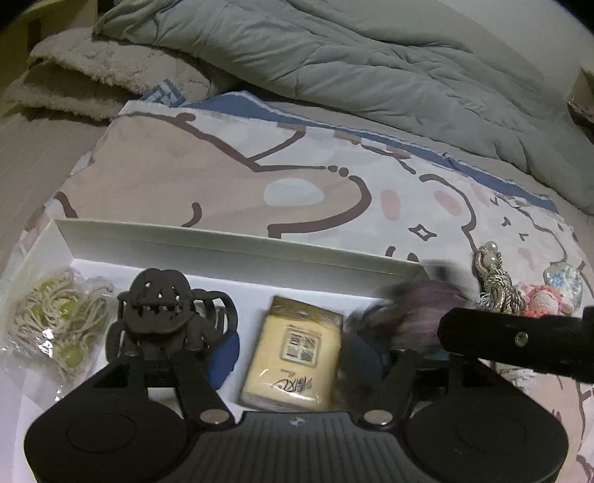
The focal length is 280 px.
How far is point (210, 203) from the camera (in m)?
0.267
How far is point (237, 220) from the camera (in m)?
0.261
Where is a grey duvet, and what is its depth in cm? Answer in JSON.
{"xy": [334, 63], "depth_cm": 42.9}
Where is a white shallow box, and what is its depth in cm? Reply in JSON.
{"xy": [238, 247], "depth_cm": 19.4}
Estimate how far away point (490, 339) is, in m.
0.075
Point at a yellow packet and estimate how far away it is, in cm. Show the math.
Location: (295, 356)
Edges: (256, 349), (336, 369)
Size in pixels = √((336 − 256)² + (369 − 349)²) = 82 px
Physical size ≈ 5.1 cm
Distance = focal length × physical size / size in pixels = 280 × 5.1 / 82 = 17.4 cm
